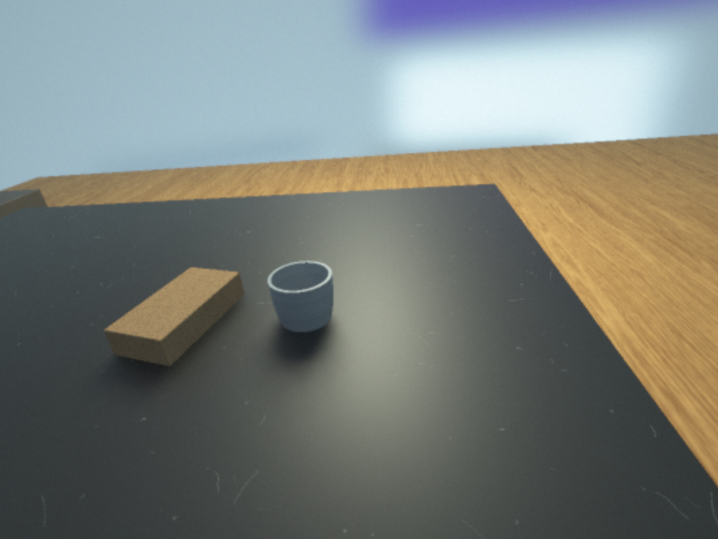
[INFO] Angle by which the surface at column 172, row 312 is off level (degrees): 0
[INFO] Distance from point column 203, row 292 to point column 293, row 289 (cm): 10
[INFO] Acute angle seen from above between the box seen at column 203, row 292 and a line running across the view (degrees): 72
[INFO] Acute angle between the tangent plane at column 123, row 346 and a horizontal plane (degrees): 90
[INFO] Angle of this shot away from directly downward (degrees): 62
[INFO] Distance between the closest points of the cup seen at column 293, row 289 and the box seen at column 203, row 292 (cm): 6
